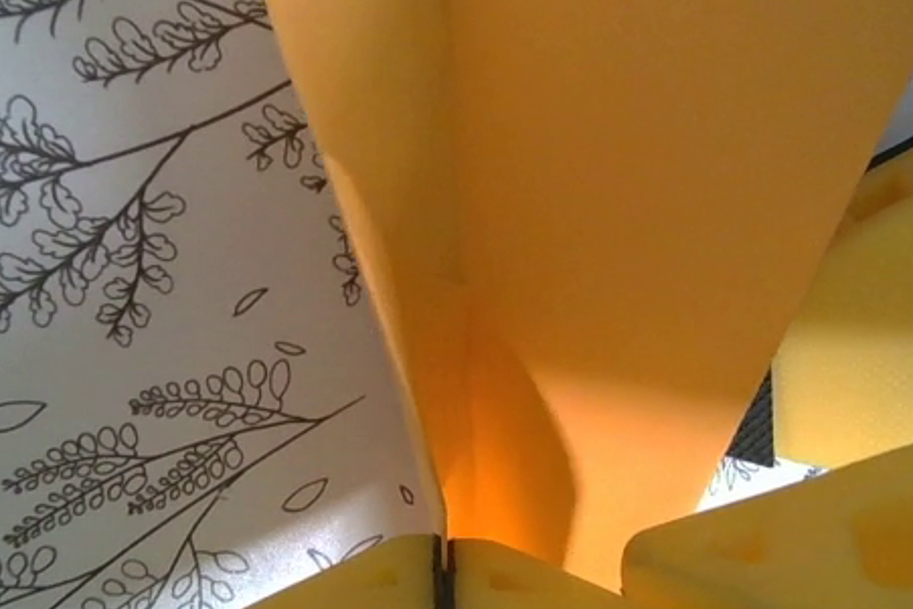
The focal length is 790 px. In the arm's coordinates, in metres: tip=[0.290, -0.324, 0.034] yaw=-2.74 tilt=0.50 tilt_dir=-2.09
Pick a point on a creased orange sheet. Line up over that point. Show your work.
Creased orange sheet: at (604, 45)
Where the gripper would land: (391, 520)
Gap right in the image: about 0.023 m
Gap up in the image: about 0.063 m
Image right, in the arm's axes = (cos(yaw), sin(yaw)) = (cos(-2.74), sin(-2.74)) = (-0.920, -0.391)
Image up, in the arm's axes = (-sin(yaw), cos(yaw)) = (0.391, -0.920)
Move = gap right * image right + gap up * image up = 0.023 * (-0.920, -0.391) + 0.063 * (0.391, -0.920) = (0.003, -0.067) m
Goal = tip + move = (0.290, -0.324) + (0.003, -0.067) = (0.293, -0.391) m
Distance to move = sqrt(0.003^2 + (-0.067)^2) = 0.067 m
Lined up already (within 0.02 m)? 0.067 >= 0.02, so no
